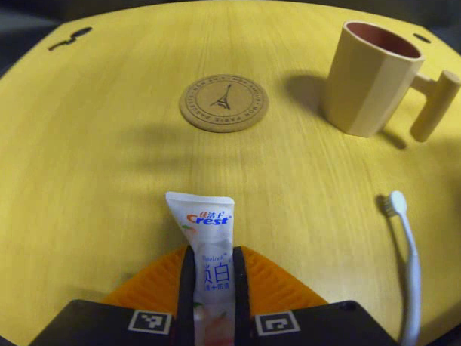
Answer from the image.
[INFO] the round brown coaster at (225, 100) width: 9 centimetres
[INFO] the toothpaste at (202, 212) range from camera: 13 centimetres
[INFO] camera-nearest of the cup at (376, 63) and the round brown coaster at (225, 100): the cup
